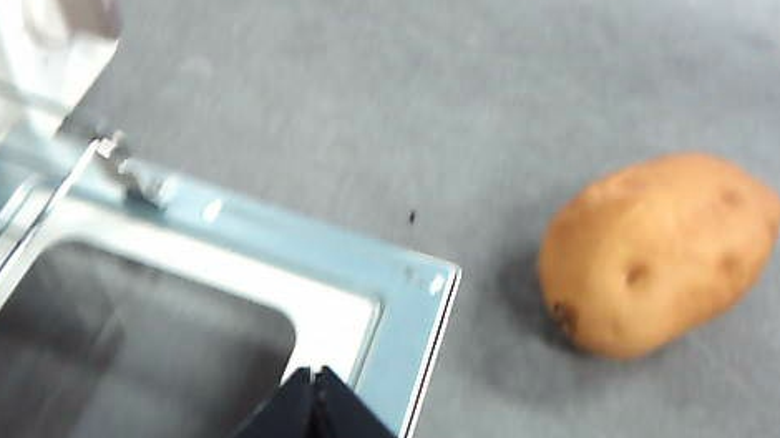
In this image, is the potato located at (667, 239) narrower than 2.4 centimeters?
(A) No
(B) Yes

(A)

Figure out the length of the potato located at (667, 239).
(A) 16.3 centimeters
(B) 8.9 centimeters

(B)

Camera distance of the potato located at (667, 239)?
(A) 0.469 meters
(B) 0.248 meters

(B)

